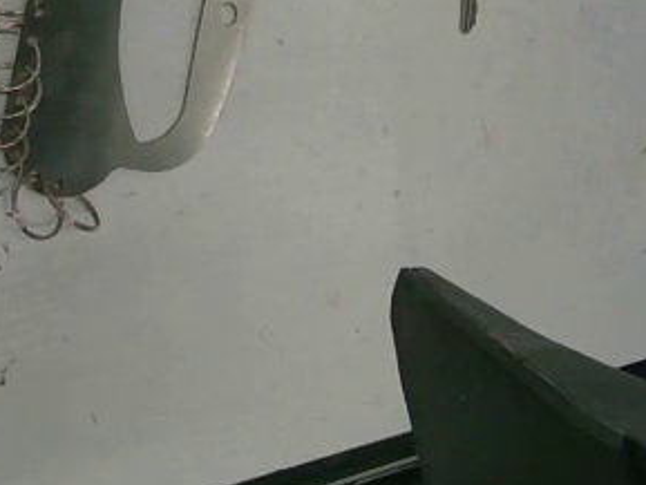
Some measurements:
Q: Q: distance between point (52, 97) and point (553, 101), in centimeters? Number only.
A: 23.0
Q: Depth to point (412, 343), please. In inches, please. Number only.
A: 5.6
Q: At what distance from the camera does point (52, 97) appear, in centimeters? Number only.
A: 28.5
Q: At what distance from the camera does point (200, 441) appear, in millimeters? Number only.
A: 344
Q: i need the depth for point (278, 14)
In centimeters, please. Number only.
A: 32.8
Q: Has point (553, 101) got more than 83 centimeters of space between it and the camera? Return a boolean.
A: false
